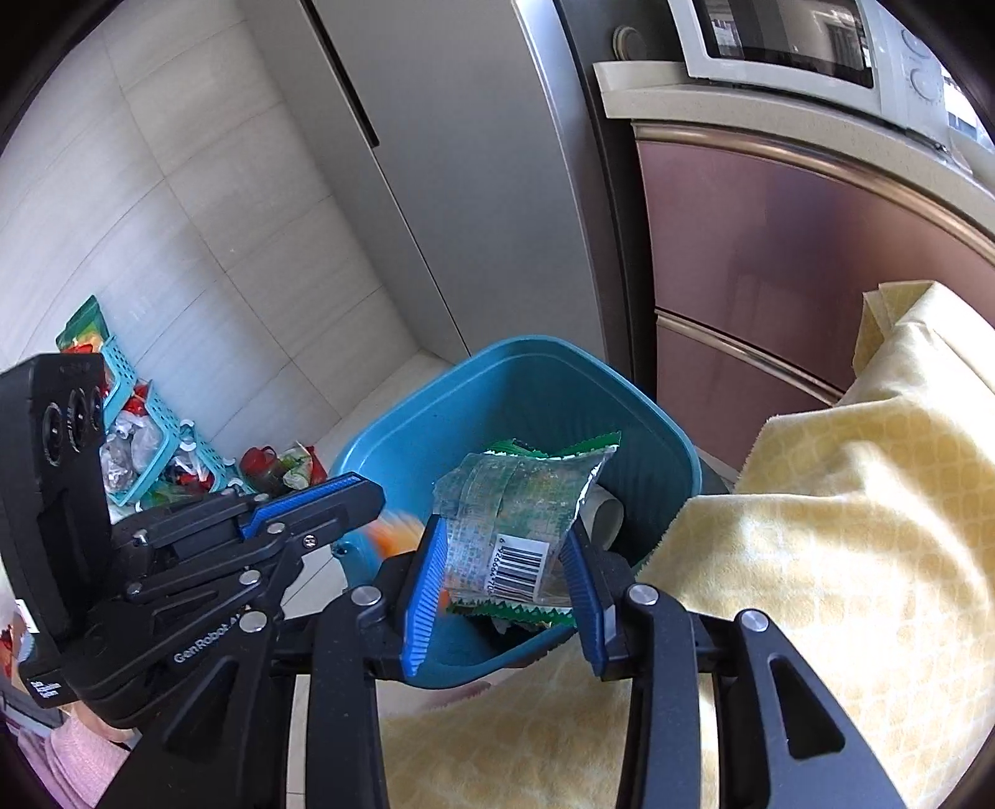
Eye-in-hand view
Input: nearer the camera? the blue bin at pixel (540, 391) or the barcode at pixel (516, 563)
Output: The barcode
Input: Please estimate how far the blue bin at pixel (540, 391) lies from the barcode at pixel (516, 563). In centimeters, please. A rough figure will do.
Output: About 19 cm
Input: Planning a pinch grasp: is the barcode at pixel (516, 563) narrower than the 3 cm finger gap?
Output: Yep
